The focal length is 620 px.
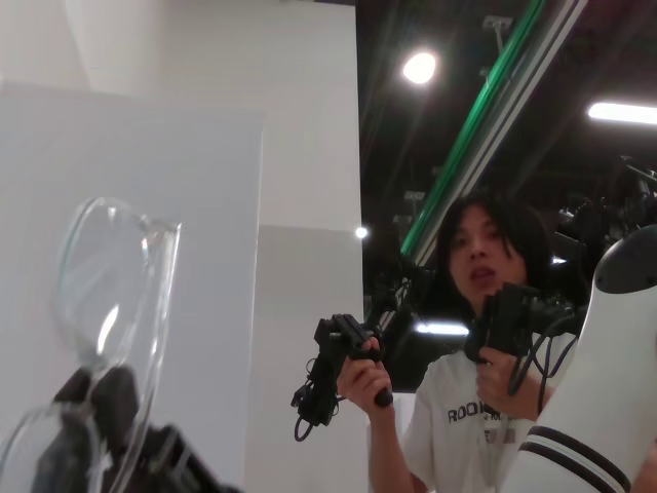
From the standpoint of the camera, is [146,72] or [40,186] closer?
[40,186]

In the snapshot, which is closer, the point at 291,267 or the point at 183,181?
the point at 183,181

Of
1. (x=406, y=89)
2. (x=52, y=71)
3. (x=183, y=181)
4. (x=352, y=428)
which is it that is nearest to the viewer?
(x=183, y=181)

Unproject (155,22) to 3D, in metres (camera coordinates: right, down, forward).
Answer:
(-0.604, -0.826, 2.290)

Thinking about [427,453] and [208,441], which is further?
[427,453]

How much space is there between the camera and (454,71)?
420.3 centimetres

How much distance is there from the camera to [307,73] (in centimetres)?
250.7

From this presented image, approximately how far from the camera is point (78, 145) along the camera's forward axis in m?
0.941

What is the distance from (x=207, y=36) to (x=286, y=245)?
0.971 m

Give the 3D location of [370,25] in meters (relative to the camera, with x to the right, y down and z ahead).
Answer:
(0.307, -1.438, 4.030)

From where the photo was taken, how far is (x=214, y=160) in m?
0.977

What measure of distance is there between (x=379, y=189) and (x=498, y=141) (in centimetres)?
170.3

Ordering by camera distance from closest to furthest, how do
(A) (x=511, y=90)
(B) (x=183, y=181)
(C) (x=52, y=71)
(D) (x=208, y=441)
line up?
(D) (x=208, y=441) → (B) (x=183, y=181) → (C) (x=52, y=71) → (A) (x=511, y=90)

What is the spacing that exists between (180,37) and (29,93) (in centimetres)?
158.8

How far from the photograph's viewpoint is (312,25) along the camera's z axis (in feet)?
8.688

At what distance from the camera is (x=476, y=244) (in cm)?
114.2

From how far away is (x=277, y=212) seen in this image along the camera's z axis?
2.157m

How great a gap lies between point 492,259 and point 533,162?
3836mm

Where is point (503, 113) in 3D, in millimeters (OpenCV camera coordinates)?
(1069, -803, 3712)

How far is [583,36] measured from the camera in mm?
3655

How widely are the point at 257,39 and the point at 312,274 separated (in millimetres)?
1064

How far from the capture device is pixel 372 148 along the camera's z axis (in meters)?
5.036

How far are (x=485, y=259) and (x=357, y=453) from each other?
0.898m
